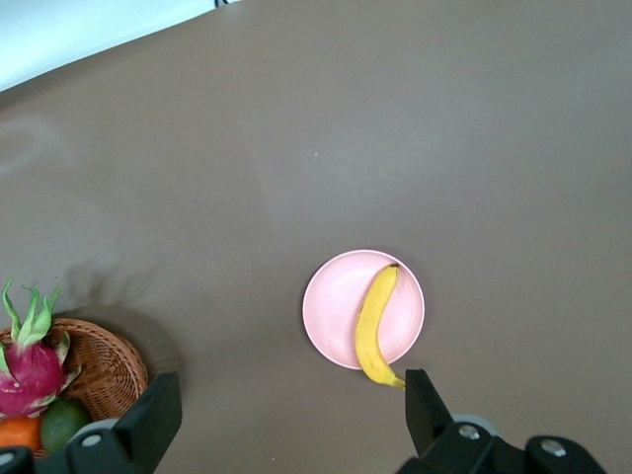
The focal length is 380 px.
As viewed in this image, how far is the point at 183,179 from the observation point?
24.64 inches

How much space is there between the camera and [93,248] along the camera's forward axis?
0.633 metres

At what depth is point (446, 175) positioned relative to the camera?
0.626 m

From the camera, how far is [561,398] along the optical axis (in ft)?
2.135

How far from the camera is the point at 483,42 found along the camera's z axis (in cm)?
61.1

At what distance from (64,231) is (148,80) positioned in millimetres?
286

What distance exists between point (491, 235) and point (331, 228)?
266 millimetres

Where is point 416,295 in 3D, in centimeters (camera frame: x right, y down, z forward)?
(15.9, 9.3, 62.1)

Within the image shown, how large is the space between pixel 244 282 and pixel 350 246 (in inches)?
7.32

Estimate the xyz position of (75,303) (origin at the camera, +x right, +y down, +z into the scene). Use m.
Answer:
(-0.409, 0.110, 0.638)

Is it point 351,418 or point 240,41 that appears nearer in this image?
point 240,41

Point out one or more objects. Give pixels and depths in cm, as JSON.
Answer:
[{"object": "pink plate", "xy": [330, 305], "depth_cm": 63.3}]

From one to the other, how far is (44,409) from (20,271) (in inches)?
9.02

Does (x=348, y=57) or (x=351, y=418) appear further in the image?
(x=351, y=418)

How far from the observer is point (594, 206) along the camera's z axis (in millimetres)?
629

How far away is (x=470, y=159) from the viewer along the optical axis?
62.4cm

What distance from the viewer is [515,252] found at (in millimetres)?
635
